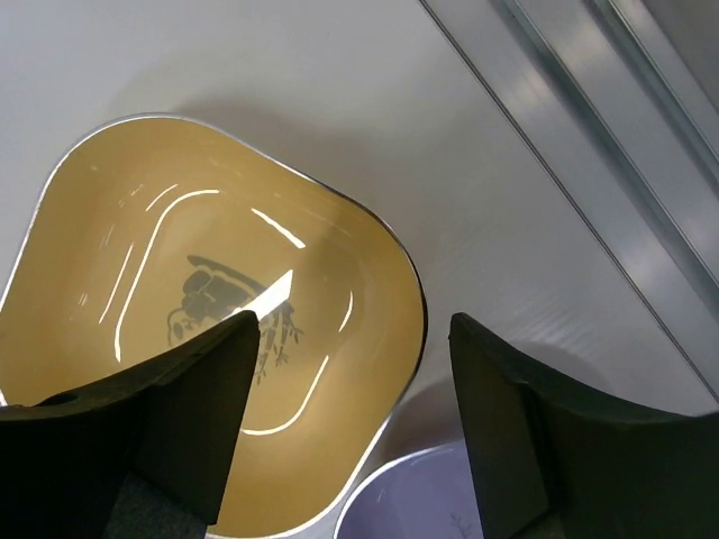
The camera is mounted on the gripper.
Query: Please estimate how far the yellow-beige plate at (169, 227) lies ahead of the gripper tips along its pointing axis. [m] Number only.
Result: 0.049
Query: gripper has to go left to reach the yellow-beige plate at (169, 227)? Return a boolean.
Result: True
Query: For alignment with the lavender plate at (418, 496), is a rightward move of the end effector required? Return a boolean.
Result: True
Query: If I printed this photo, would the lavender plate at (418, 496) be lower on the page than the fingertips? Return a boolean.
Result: True
